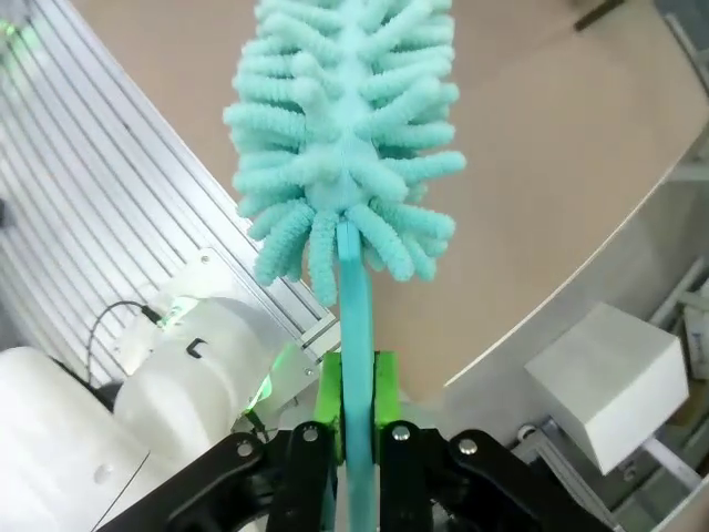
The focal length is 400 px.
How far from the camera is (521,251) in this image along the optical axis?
1.305 ft

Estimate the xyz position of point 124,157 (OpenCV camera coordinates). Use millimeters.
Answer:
(-329, -167, 491)

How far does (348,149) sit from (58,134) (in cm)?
62.7

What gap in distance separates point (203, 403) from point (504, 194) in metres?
0.351

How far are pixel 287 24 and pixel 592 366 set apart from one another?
129.6cm

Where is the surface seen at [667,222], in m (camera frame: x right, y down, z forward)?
(1.137, -0.191, 1.132)

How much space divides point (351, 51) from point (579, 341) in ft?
4.479

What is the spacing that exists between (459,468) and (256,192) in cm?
9.4

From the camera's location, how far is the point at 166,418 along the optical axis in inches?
11.27

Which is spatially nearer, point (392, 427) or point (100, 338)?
point (392, 427)

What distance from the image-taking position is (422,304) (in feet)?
1.328

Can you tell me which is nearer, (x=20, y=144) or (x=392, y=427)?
(x=392, y=427)

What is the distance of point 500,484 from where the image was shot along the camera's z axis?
8.3 cm

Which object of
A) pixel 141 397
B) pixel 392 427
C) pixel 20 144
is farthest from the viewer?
pixel 20 144

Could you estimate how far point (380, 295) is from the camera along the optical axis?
400 mm

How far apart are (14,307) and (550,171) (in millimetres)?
835

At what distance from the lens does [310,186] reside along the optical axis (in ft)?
0.341

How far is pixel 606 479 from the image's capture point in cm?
147.6

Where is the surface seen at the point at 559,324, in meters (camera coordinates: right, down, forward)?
(0.673, 0.162, 1.188)

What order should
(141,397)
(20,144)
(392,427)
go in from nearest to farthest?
(392,427) → (141,397) → (20,144)

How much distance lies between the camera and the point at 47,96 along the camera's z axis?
1.529ft

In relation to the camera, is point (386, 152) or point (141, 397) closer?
point (386, 152)

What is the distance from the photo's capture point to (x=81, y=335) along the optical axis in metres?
0.535
